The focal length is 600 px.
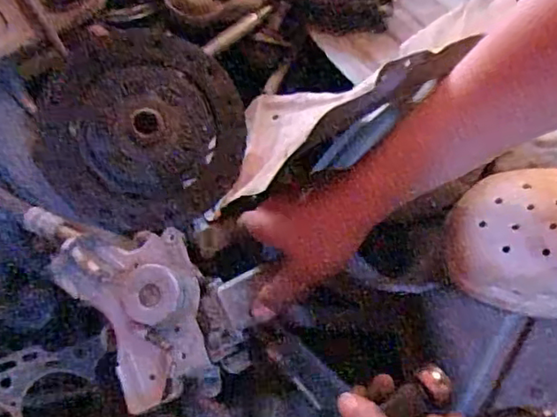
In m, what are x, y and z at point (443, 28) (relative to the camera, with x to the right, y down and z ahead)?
(0.135, -0.147, 0.488)

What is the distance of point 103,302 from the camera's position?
478mm

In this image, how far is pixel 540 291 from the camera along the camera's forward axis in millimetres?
395

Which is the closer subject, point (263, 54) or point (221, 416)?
point (221, 416)

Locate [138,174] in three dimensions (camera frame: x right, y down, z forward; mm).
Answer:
(-127, -31, 540)

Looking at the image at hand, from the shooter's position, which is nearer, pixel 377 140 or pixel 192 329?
pixel 377 140

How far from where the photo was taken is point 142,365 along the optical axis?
18.20 inches

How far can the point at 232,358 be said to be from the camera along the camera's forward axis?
454 millimetres

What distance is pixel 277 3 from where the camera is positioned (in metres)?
0.704

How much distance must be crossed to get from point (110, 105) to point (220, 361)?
25.4 cm

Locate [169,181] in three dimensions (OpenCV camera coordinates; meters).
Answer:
(-0.100, -0.025, 0.547)

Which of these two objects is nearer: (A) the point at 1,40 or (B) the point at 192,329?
(B) the point at 192,329

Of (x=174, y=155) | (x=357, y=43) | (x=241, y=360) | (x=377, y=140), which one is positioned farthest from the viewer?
(x=357, y=43)

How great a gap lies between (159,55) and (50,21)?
0.117 meters

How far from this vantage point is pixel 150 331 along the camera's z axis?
45.4 cm

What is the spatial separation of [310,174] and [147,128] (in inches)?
7.72

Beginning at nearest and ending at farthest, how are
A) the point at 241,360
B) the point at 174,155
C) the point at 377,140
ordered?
the point at 377,140, the point at 241,360, the point at 174,155

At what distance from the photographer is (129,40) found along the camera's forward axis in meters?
0.569

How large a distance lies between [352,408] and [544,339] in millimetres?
164

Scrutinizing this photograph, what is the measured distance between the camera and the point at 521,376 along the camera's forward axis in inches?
16.89

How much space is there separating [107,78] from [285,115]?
0.563 feet

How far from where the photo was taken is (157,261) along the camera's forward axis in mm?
478

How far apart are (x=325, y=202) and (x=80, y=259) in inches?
8.20
